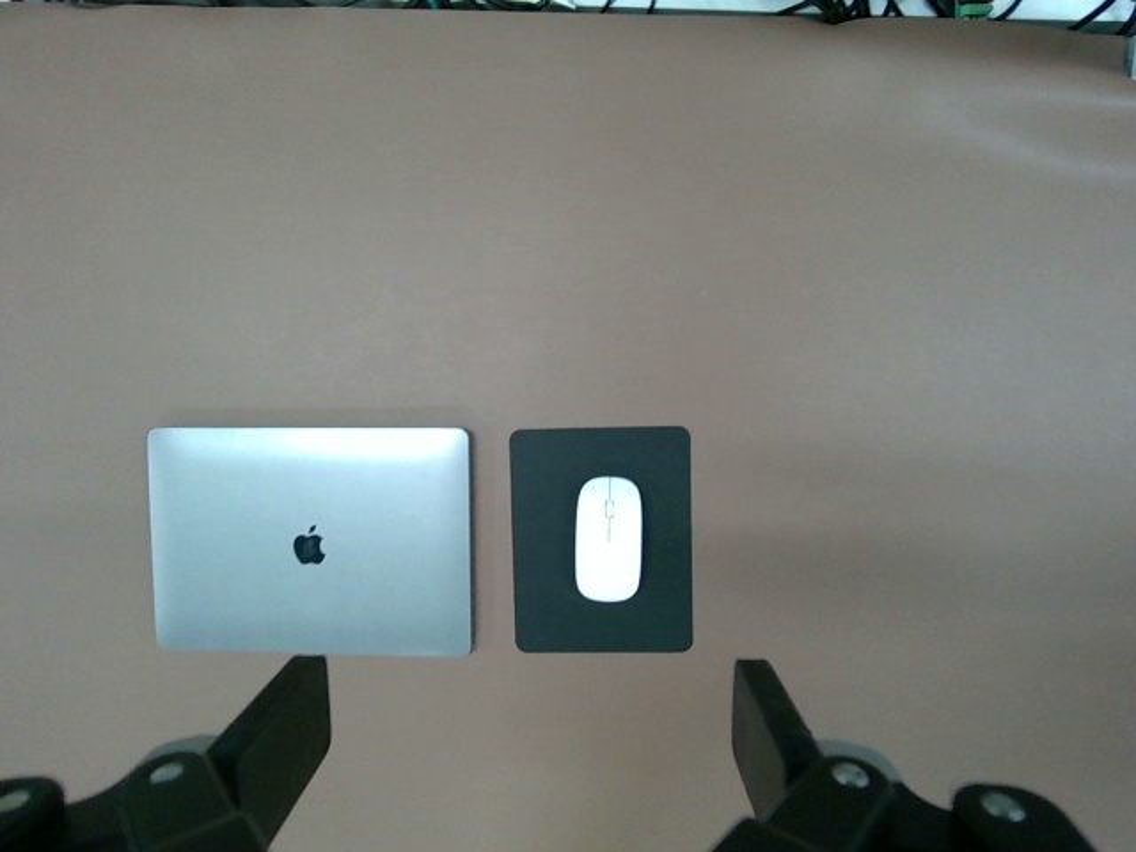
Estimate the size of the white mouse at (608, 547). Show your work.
Actual size ≈ 11.5 cm
Opposite edges: (608, 476), (608, 602)
Apparent size = 602 - 476 = 126 px
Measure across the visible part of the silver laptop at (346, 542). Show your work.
Actual size ≈ 30.4 cm
Opposite edges: (151, 542), (469, 542)
Apparent size = 469 - 151 = 318 px
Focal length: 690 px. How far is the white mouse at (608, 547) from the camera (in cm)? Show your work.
Depth = focal length · actual size / apparent size = 690 · 11.5 / 126 = 63.0 cm
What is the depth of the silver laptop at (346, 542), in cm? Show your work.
Depth = focal length · actual size / apparent size = 690 · 30.4 / 318 = 66.0 cm
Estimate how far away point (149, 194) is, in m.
0.632
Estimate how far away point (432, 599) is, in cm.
63.2
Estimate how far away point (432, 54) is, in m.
0.614
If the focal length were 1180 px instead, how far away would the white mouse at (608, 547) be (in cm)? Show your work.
Depth = focal length · actual size / apparent size = 1180 · 11.5 / 126 = 107.7 cm
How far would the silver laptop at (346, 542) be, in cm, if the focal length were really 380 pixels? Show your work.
Depth = focal length · actual size / apparent size = 380 · 30.4 / 318 = 36.3 cm
